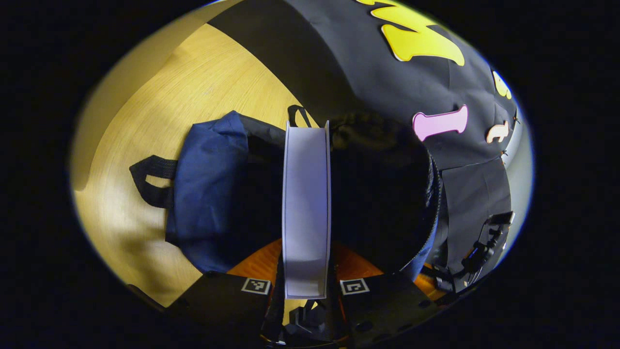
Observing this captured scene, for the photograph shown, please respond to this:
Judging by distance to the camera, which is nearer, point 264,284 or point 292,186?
point 264,284

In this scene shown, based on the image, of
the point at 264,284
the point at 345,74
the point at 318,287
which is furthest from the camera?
the point at 345,74

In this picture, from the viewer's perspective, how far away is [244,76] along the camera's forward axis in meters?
0.236

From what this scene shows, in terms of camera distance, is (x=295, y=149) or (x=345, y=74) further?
(x=345, y=74)

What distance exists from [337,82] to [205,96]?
1.087ft

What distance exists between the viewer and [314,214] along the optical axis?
117 mm

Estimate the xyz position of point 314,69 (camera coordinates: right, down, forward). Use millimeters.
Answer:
(14, -318, 311)

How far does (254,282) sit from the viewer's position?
2.52 inches

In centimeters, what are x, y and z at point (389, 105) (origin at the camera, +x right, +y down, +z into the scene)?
(24.8, -24.8, 38.3)

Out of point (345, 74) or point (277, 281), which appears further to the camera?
point (345, 74)

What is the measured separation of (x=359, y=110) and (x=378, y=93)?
9.7cm

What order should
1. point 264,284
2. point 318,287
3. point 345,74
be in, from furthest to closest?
point 345,74 → point 318,287 → point 264,284

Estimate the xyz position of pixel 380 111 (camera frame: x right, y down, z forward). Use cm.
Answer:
(22.8, -23.5, 41.4)

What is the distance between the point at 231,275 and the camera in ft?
0.220

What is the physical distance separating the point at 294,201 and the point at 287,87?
1.357 ft

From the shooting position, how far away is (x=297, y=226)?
115 mm

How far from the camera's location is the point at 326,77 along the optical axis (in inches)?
12.97

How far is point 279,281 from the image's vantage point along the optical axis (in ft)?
0.256

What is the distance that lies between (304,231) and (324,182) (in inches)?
1.91

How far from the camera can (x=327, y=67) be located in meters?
0.297

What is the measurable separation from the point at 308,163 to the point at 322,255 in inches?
3.47

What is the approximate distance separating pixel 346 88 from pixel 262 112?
251mm

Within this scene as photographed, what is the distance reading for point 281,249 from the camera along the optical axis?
0.121 m
